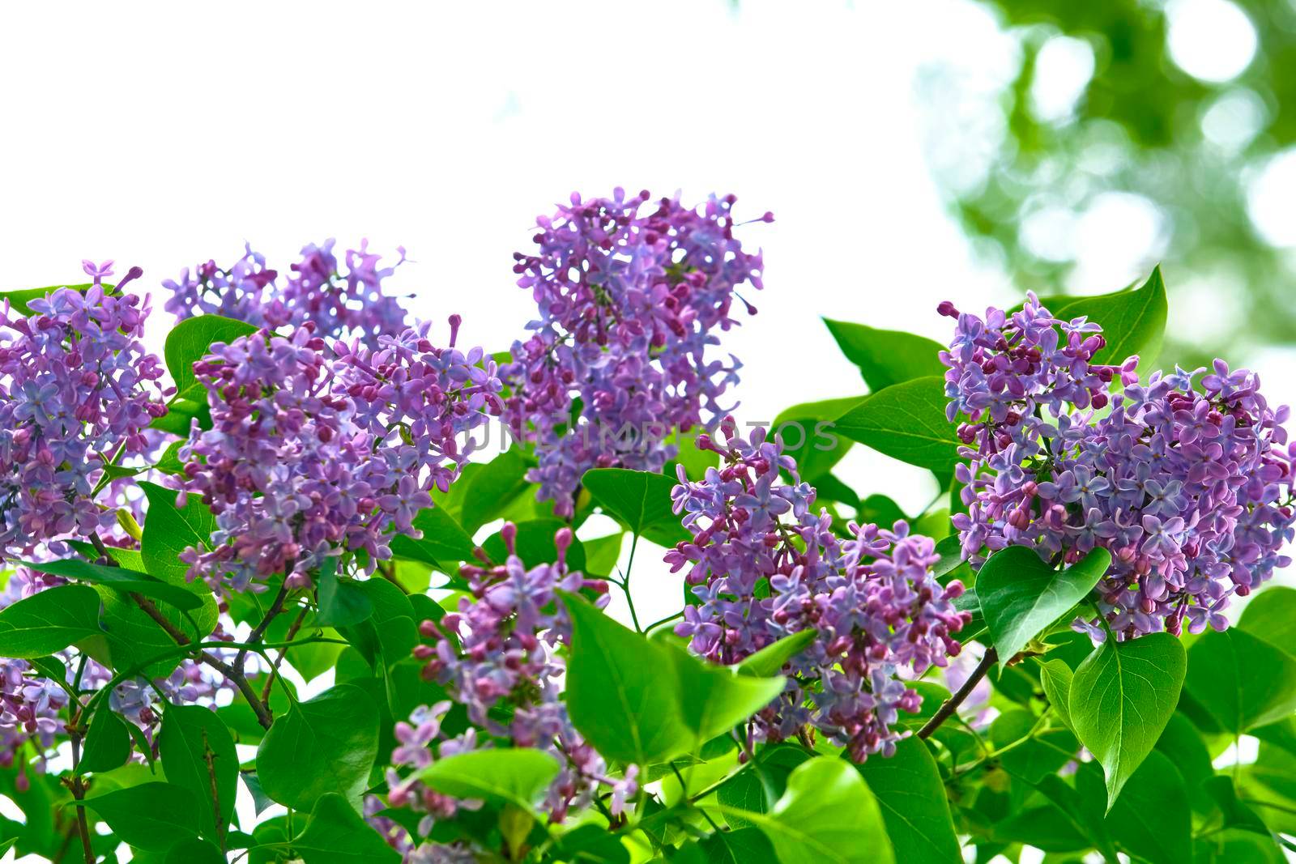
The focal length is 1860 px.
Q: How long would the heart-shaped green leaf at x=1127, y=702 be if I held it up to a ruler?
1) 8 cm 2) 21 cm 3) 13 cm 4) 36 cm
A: 1
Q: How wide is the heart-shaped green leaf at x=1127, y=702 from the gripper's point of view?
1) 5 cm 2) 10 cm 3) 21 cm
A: 1
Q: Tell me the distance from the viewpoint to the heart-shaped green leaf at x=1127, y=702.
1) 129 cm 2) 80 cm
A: 2
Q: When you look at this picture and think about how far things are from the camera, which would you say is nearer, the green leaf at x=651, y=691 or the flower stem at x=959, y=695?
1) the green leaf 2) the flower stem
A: 1
